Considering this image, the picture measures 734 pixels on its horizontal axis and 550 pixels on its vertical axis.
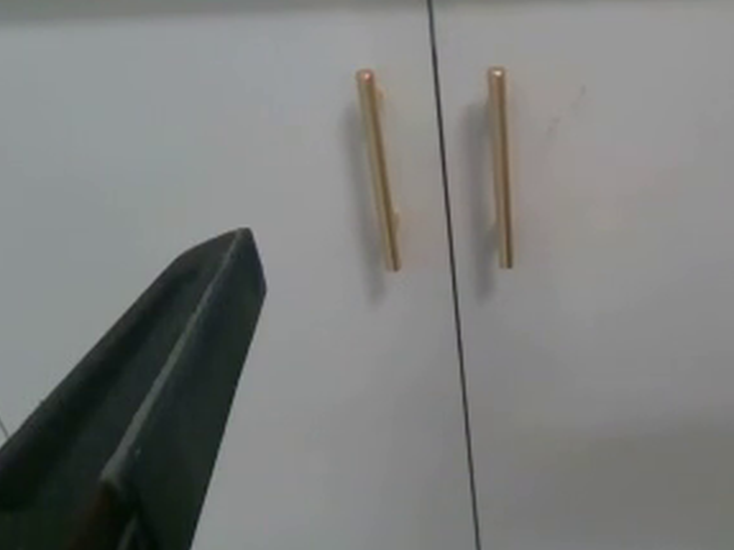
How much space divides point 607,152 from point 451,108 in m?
0.110

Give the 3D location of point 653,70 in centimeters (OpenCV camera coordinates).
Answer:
(18.1, -13.1, 51.3)

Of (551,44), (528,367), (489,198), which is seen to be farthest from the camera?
(528,367)

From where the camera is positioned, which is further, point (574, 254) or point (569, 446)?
point (569, 446)

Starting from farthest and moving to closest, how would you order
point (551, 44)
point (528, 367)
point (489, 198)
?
point (528, 367) > point (489, 198) > point (551, 44)

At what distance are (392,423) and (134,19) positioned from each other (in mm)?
374

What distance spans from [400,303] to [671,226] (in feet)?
0.695

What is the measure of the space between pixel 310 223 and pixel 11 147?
0.203m

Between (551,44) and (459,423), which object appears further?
(459,423)

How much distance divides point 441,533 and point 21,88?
52.3cm

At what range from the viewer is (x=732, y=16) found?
19.17 inches

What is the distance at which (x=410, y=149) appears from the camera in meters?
0.569

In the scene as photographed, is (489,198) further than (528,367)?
No

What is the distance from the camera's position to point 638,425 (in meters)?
0.697

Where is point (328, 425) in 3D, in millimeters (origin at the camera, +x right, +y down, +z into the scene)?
(-32, 130, 734)

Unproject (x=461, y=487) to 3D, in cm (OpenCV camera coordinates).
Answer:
(8.6, 19.6, 76.6)

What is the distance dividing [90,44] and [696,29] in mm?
377

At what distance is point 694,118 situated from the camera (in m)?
0.528

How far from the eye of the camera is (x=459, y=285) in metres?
0.632

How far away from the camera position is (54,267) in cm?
66.8

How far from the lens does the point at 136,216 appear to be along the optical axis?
2.066 ft

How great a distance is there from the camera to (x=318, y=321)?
668mm

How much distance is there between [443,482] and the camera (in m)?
0.764
